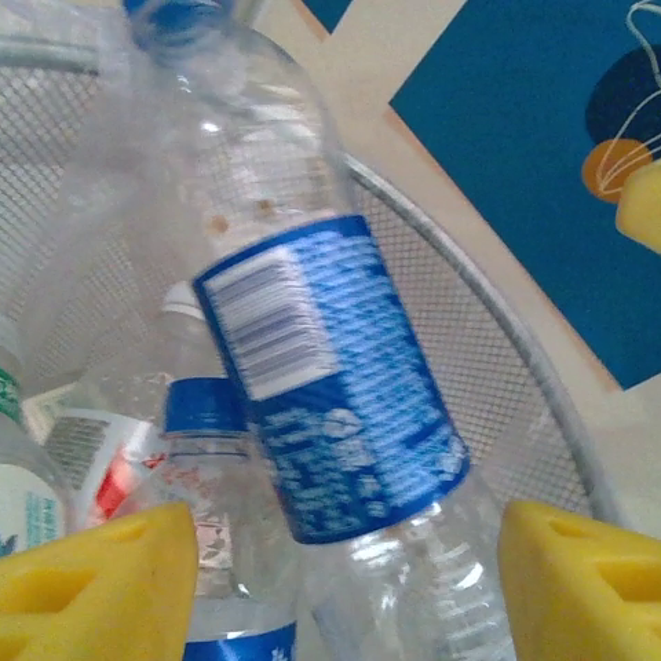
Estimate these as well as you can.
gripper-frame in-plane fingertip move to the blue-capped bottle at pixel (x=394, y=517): 0.5 inches right; 1.2 inches down
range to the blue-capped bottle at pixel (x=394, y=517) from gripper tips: 1.9 inches
